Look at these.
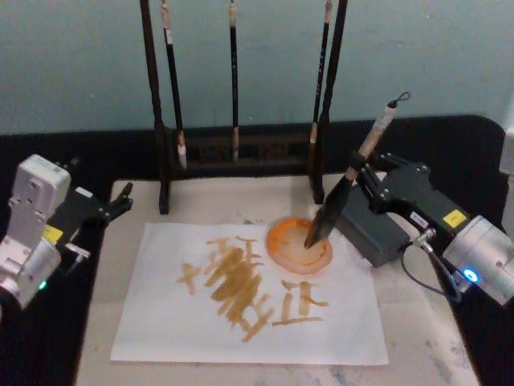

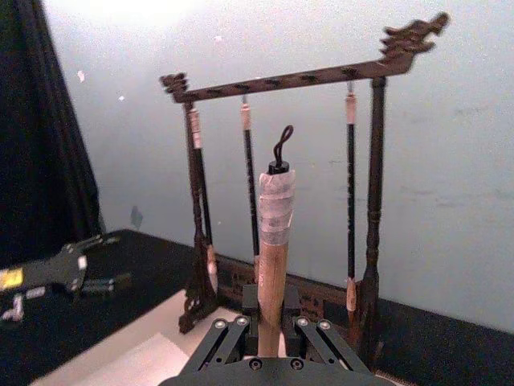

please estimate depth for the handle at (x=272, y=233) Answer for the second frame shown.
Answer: It's roughly 12.3 cm from the lens.
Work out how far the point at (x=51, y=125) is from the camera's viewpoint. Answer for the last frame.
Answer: 91.8 cm from the camera.
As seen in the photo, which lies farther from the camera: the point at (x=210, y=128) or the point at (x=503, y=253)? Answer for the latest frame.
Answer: My answer is the point at (x=210, y=128).
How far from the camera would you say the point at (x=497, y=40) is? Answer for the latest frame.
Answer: The camera is 34.9 cm from the point at (x=497, y=40).
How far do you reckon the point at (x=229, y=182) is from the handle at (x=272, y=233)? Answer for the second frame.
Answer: It comes to 53.5 cm.
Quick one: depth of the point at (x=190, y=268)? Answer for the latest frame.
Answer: Approximately 67.1 cm.
